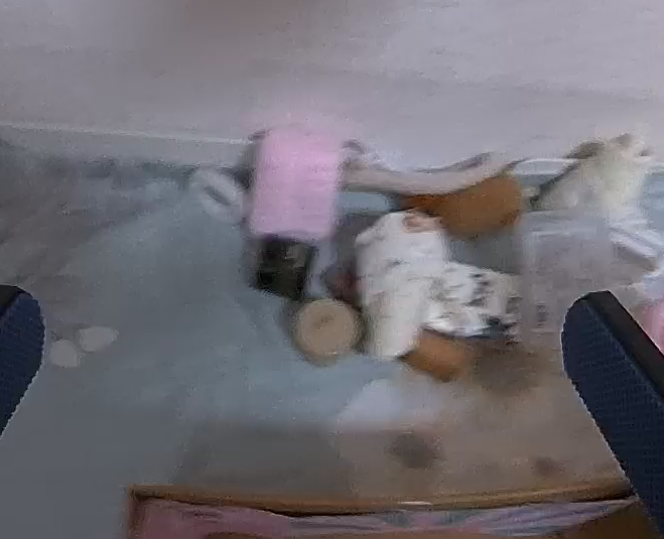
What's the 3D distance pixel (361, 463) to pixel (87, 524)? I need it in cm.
Somewhere around 16.6 centimetres.
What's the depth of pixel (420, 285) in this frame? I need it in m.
It's roughly 0.385 metres from the lens.
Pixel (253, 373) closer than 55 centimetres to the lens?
Yes.
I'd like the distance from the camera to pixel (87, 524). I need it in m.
I'd estimate 0.321 metres.
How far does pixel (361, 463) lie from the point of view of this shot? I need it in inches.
14.4 inches or so.
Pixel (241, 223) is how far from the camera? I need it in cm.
Pixel (241, 223) sits about 41.2 centimetres away.
